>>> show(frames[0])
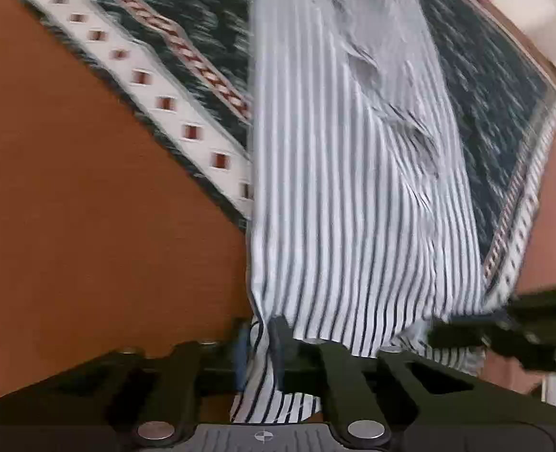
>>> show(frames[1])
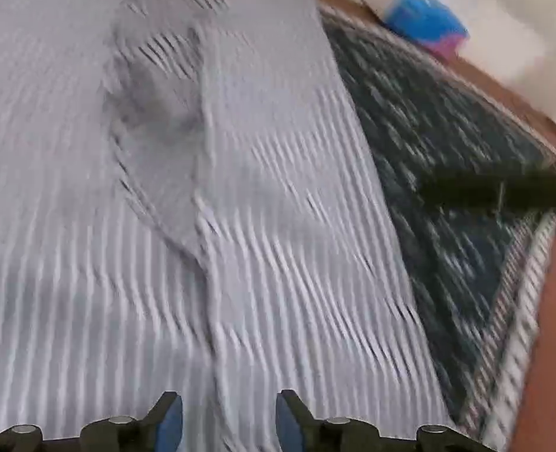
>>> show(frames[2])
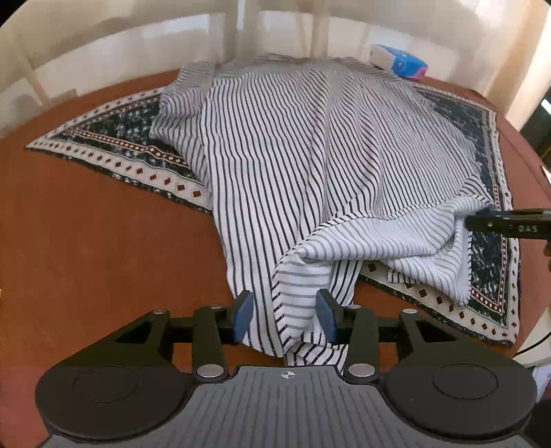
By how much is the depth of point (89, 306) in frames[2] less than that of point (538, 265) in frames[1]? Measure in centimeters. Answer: 22.0 centimeters
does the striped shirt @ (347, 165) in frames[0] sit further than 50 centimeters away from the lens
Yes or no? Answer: No
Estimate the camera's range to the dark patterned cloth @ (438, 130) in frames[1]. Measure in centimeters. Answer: 42.0 centimeters
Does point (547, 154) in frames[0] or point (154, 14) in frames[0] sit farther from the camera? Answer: Point (547, 154) in frames[0]
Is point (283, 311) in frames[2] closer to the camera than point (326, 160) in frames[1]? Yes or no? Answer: Yes
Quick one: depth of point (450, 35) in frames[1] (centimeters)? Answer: 53.0 centimeters
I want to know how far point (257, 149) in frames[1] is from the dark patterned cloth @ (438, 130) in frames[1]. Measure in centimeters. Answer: 24.5 centimeters
